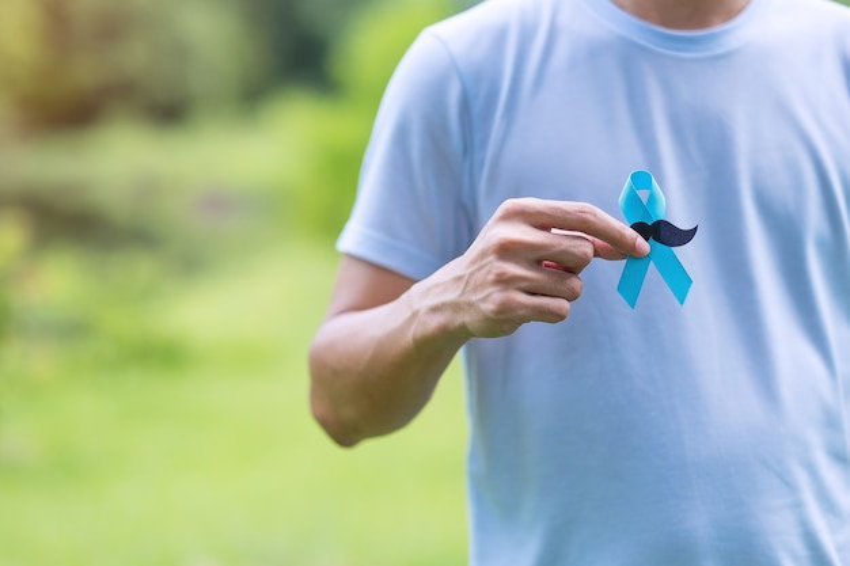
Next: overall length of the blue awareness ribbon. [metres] 0.10 meters.
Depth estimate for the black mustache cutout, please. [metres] 1.61 meters.
